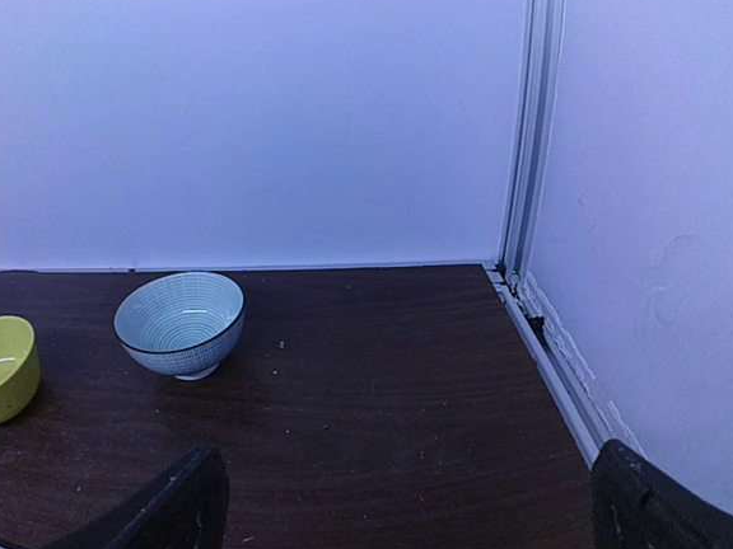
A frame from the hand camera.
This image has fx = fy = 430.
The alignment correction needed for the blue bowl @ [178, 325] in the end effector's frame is 19.5 centimetres left and 11.4 centimetres down.
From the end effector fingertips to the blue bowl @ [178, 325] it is 31.3 centimetres.
